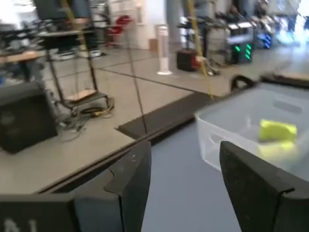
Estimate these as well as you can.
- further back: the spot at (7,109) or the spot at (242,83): the spot at (7,109)
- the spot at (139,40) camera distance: 5.69 m
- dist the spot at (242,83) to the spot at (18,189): 1.72 m
